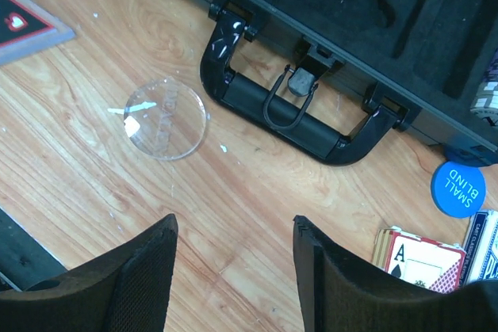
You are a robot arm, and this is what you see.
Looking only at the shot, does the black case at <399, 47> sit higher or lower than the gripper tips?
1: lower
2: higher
2
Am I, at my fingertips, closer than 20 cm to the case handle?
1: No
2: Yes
2
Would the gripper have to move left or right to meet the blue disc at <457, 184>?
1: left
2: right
2
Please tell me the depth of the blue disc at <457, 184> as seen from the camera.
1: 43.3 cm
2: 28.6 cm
2
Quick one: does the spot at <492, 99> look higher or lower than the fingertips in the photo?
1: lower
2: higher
2
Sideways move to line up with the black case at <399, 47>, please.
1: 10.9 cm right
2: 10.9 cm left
1
